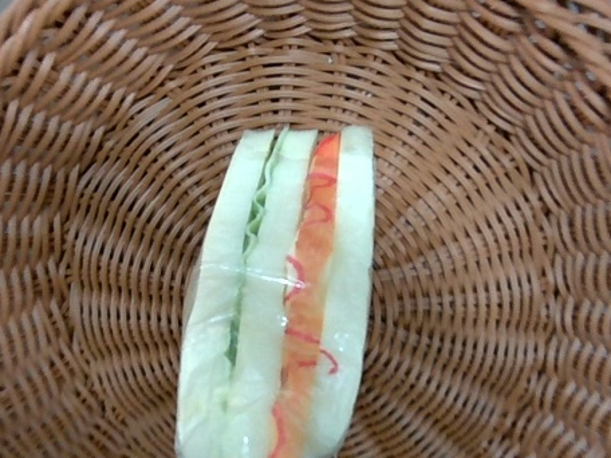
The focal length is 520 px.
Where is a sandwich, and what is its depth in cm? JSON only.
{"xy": [280, 342], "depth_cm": 14.4}
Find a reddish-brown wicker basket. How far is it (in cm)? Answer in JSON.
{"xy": [515, 221], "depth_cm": 21.3}
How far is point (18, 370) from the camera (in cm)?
22.7
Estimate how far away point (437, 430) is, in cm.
23.7
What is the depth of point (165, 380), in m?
0.242
